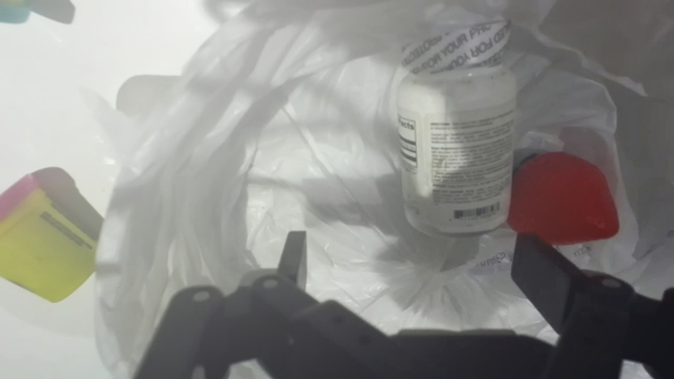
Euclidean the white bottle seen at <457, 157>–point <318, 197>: 3 in.
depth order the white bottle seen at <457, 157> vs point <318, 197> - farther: Point <318, 197>.
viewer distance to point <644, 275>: 8 in.
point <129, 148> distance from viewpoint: 8 in.
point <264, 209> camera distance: 8 in.
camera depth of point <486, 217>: 6 in.
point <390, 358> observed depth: 3 in.
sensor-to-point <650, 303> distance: 4 in.
